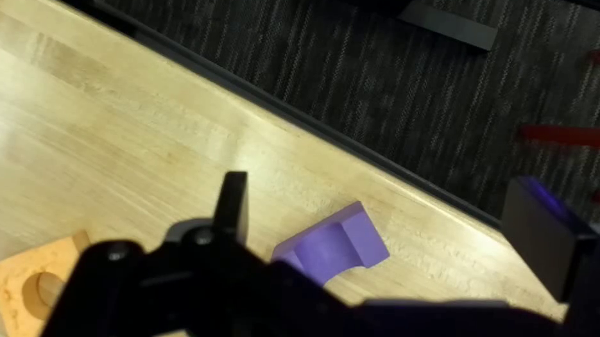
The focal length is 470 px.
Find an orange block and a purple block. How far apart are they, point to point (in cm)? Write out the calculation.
Orange block: at (12, 286), depth: about 36.2 cm
Purple block: at (353, 232), depth: about 32.8 cm
Gap in the image plane: about 26.2 cm
Depth gap = 36.2 - 32.8 = 3.4 cm
Straight-line distance = sqrt(gap in the image plane^2 + depth gap^2) = sqrt(26.2^2 + 3.4^2) = 26.4 cm
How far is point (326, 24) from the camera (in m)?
1.345
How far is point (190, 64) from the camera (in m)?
1.366
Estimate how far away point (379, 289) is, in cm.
36.3
